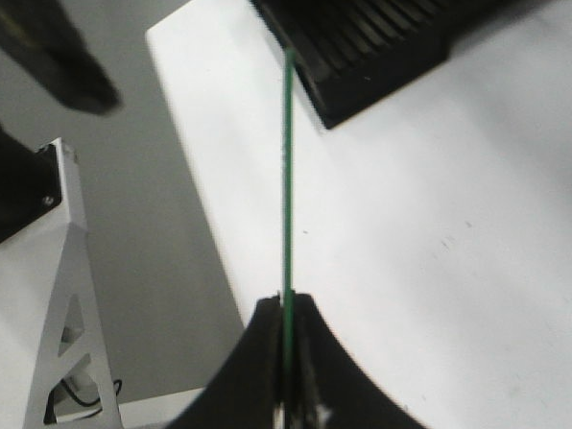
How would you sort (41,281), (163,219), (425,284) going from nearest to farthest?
(425,284), (41,281), (163,219)

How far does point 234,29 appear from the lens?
43.6cm

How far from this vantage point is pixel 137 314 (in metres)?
1.121

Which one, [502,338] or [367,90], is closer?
[502,338]

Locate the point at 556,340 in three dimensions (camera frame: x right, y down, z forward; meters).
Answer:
(0.123, 0.057, 0.222)

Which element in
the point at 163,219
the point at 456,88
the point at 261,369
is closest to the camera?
the point at 261,369

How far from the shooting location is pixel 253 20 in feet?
1.413

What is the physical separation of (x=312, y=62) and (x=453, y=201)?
13.3cm

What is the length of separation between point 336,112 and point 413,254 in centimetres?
11.8

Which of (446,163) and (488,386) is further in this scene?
(446,163)

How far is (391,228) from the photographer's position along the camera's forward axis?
10.99 inches

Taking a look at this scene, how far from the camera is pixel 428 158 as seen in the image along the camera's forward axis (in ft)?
0.958

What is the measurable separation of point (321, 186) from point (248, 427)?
254 mm

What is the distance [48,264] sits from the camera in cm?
40.0

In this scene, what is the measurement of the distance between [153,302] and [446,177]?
0.959 metres

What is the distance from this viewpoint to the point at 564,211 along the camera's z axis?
247 millimetres

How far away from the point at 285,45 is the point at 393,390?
0.257m

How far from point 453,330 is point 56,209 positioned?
34.0 cm

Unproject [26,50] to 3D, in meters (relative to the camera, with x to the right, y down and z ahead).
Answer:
(-0.065, -0.041, 0.117)

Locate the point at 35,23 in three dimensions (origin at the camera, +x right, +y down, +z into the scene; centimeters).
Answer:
(-6.2, -4.7, 11.5)

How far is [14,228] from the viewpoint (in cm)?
41.7

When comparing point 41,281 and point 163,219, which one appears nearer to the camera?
point 41,281

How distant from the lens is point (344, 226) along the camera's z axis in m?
0.293
